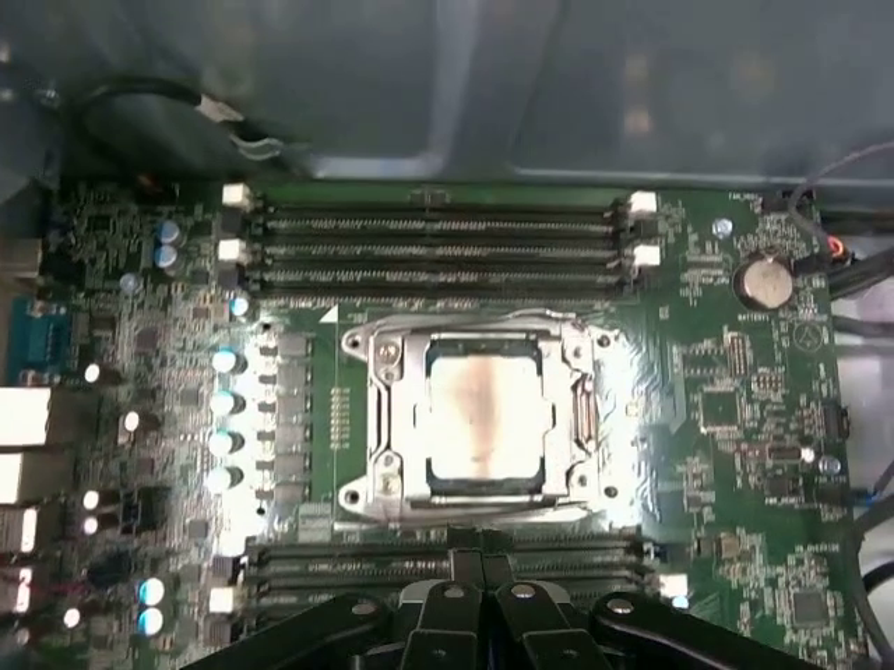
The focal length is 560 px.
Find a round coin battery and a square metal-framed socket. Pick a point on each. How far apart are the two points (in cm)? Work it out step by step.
Round coin battery: at (764, 279), depth ≈ 21.7 cm
Square metal-framed socket: at (379, 434), depth ≈ 20.0 cm
Difference in the image plane ≈ 16.1 cm
Depth difference = 21.7 - 20.0 = 1.7 cm
Total distance = √(difference in the image plane² + depth difference²) = √(16.1² + 1.7²) = 16.2 cm
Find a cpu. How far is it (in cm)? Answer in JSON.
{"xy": [482, 426], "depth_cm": 19.9}
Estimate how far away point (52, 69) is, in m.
0.149
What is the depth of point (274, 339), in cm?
20.5
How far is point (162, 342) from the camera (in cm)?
20.3
